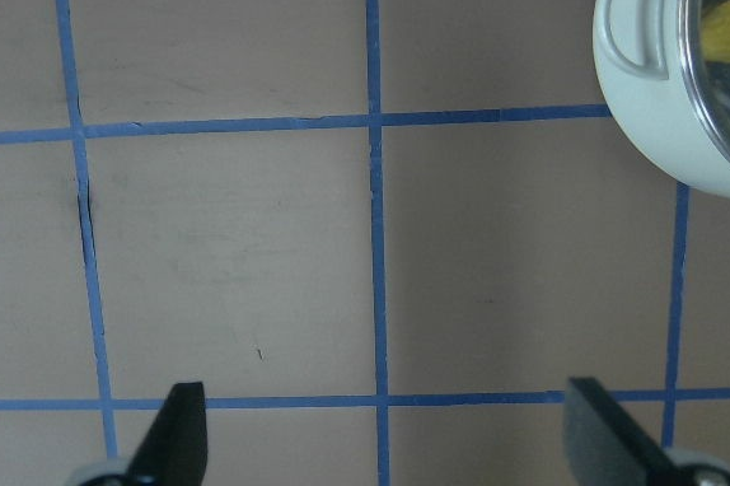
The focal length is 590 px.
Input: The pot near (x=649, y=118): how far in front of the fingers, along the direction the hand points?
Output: about 22.2 cm
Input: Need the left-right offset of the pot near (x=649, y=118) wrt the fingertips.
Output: right: 18.8 cm
